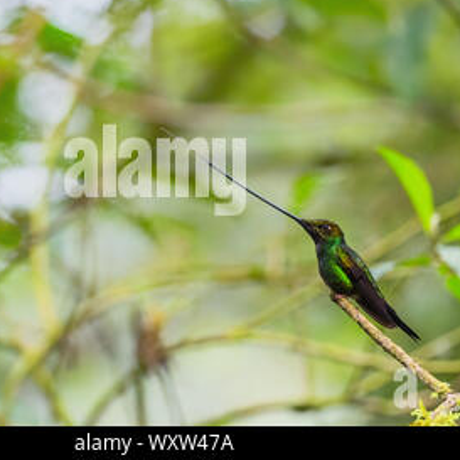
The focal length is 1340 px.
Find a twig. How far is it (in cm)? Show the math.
Position in the image: (391, 346)
Endpoints: (332, 294), (447, 393)
Size in pixels = √((447 − 332)² + (393 − 294)²) = 152 px
Real size ≈ 8.6 cm
Depth = focal length × real size ÷ size in pixels = 1340 × 8.6 ÷ 152 = 75.8 cm
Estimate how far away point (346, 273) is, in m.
0.843
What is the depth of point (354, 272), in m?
0.844
